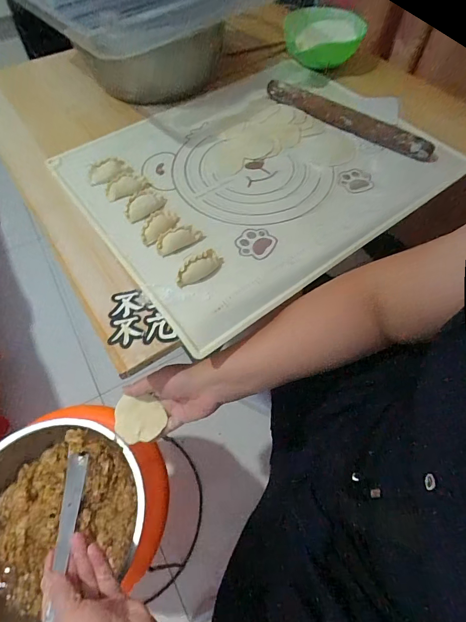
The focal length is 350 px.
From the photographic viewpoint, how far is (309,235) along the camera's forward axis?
0.45 meters

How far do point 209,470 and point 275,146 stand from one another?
0.68 meters

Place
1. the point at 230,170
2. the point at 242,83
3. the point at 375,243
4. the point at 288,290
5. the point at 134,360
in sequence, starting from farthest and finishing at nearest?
the point at 242,83
the point at 230,170
the point at 375,243
the point at 288,290
the point at 134,360

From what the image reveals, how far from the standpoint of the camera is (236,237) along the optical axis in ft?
1.48

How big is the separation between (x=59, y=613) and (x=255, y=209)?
1.525ft

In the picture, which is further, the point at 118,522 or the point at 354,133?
the point at 354,133

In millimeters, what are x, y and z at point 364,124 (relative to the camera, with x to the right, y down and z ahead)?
(201, -286, 544)

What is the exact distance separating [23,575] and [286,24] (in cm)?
93.8

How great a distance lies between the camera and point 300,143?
54.7cm

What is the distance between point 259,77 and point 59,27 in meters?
0.44

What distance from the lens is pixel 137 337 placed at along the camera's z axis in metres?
0.38

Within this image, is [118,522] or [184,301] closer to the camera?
[184,301]

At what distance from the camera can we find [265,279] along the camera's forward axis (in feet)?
1.36

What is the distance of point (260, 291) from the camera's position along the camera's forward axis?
407 mm

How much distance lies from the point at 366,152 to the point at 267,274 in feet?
0.90

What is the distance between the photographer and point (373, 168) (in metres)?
0.51

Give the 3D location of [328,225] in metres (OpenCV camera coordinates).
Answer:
(0.124, -0.111, 0.462)

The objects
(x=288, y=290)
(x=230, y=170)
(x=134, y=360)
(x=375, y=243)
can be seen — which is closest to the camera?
(x=134, y=360)

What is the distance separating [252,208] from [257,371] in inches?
8.72

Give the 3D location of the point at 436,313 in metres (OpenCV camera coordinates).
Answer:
(0.203, 0.002, 0.353)

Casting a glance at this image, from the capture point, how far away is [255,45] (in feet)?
2.34

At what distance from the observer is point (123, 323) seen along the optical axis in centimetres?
38.8
